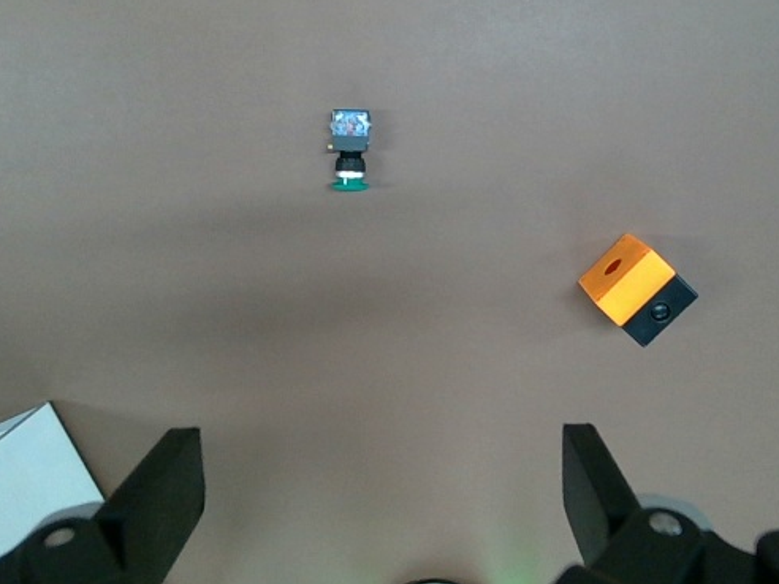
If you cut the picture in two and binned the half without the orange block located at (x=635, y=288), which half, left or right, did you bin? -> left
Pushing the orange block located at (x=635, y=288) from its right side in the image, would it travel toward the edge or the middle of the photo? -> the middle
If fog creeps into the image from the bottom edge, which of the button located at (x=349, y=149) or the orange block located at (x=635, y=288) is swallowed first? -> the orange block
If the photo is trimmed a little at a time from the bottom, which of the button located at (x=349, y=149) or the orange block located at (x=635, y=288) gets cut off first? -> the orange block
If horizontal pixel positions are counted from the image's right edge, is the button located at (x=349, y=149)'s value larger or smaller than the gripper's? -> larger
